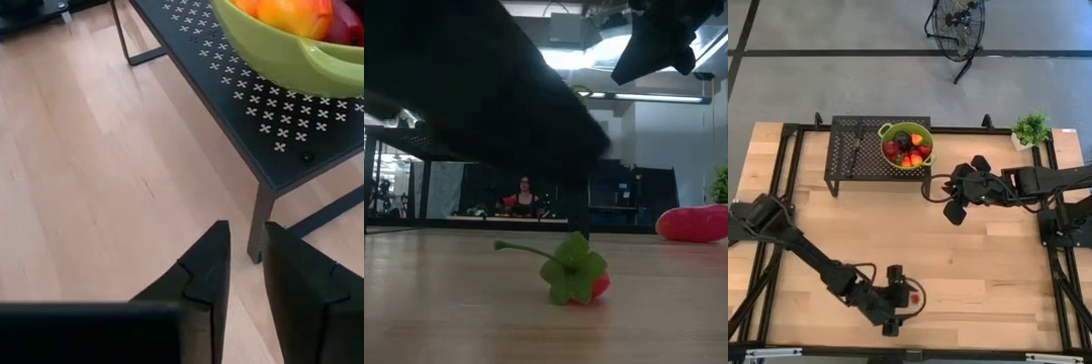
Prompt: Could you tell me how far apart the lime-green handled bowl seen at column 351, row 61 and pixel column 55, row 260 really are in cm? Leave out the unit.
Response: 30.8

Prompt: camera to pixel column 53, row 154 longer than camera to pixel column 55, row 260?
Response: yes

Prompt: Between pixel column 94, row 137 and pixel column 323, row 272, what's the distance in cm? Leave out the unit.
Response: 37.0

